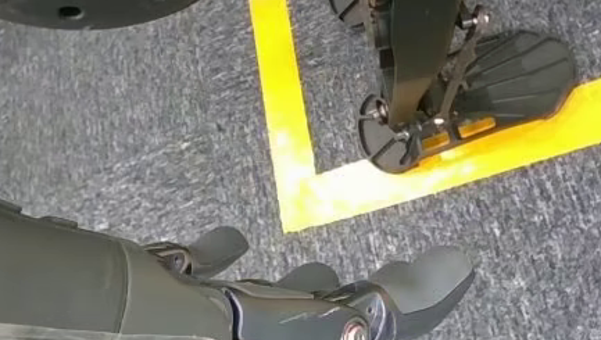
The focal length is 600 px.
1. Where along the depth axis is the spot at (485, 131), counting from the camera in inches?
about 23.7 inches
2. Judging from the image, how far is the spot at (399, 151) from the spot at (243, 102) in inches?
about 10.1 inches
3. Let me know the depth of the spot at (312, 121). Give it in inches.
about 29.3 inches
4. Give me the depth of the spot at (399, 151). Give it in inches.
about 25.6 inches
5. I'm trying to tell which is farther from the camera, the spot at (217, 60) or the spot at (500, 36).
the spot at (217, 60)
